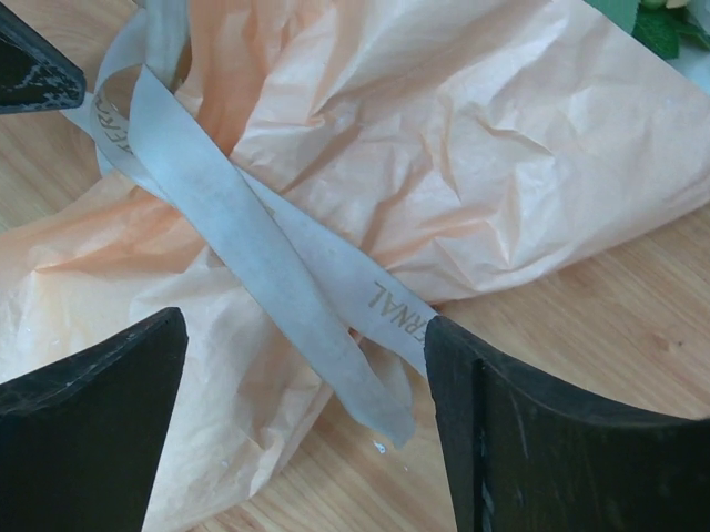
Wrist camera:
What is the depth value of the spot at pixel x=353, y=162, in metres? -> The spot at pixel x=353, y=162 has a depth from the camera of 0.178 metres.
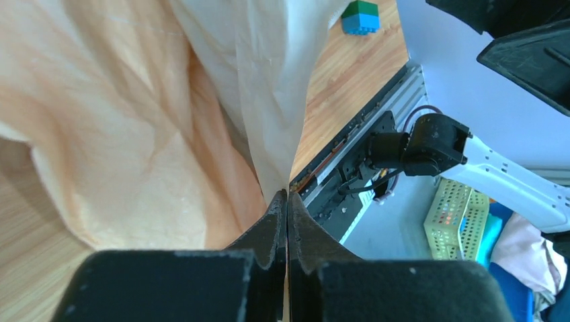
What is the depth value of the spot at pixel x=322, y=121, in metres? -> The spot at pixel x=322, y=121 has a depth from the camera of 0.431 metres.
